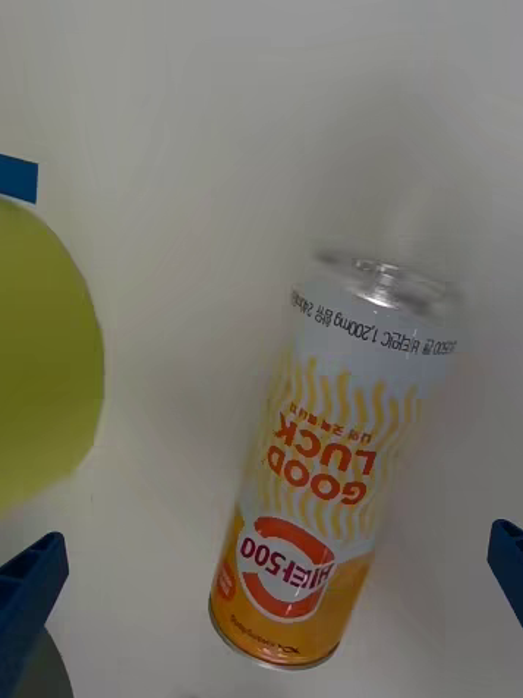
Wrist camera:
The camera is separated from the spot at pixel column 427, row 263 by 7 inches.
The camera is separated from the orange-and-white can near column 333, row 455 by 6 inches.
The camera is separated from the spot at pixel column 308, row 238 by 8 inches.
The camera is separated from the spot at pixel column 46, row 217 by 11 inches.
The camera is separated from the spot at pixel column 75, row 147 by 10 inches.
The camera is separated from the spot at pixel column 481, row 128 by 7 inches.
